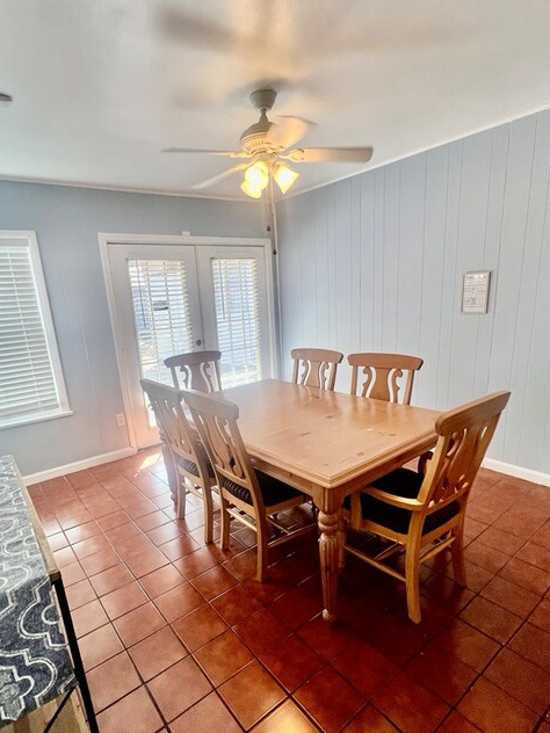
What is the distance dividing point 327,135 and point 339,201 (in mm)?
1132

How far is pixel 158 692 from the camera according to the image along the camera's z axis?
4.39ft

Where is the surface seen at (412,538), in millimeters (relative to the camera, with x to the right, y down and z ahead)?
(539, 692, 1520)

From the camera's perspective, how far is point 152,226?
11.8 feet

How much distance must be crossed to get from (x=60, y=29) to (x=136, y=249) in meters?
2.13

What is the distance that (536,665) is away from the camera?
4.66ft

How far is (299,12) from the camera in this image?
1486mm

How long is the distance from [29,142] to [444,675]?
331cm

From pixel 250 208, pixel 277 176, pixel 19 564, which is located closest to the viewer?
pixel 19 564

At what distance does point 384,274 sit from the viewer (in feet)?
11.4

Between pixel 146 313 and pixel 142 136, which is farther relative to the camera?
pixel 146 313

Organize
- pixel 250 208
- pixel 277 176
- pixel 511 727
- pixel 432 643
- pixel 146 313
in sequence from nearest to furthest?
1. pixel 511 727
2. pixel 432 643
3. pixel 277 176
4. pixel 146 313
5. pixel 250 208

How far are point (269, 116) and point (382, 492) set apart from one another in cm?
209

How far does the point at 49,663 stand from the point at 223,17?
2.10 m

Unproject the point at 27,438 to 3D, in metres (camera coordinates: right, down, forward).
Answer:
(-2.04, 0.61, 3.03)

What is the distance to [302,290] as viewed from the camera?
426 centimetres

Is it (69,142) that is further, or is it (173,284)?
(173,284)

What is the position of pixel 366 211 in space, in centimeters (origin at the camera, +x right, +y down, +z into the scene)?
(76, -130, 354)

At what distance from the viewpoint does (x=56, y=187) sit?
3.09 m

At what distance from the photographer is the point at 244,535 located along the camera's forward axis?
2.32 m

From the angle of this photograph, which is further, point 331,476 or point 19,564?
point 331,476

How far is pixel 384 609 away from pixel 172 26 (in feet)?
8.11

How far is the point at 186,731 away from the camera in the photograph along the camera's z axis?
1.21m
